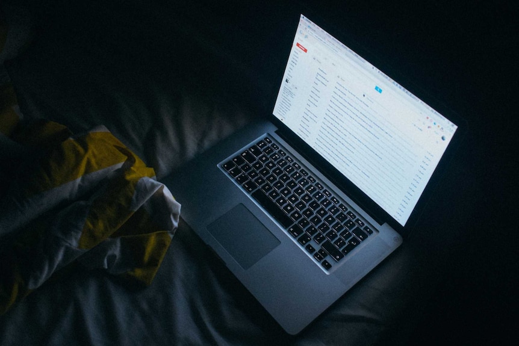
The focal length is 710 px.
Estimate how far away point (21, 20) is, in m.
1.367
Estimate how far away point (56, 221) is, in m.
1.088
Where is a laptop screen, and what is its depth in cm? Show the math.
Pixel: (361, 120)
Opposite edges: (291, 49), (424, 188)
Apparent size = √((424 - 291)² + (188 - 49)²) = 192 px
Actual size ≈ 31.1 cm
Distance from the camera = focal length × actual size / apparent size = 710 × 31.1 / 192 = 115.0 cm
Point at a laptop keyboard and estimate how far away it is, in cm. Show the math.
Pixel: (298, 202)
Opposite edges: (242, 151), (353, 249)
Apparent size = √((353 - 242)² + (249 - 151)²) = 148 px
Actual size ≈ 25.3 cm
Distance from the camera = focal length × actual size / apparent size = 710 × 25.3 / 148 = 121.4 cm
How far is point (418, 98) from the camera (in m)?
1.057
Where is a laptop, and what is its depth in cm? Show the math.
Pixel: (315, 179)
Opposite edges: (241, 280), (392, 80)
Apparent size = √((392 - 241)² + (280 - 80)²) = 251 px
Actual size ≈ 41.7 cm
Distance from the camera = focal length × actual size / apparent size = 710 × 41.7 / 251 = 118.0 cm
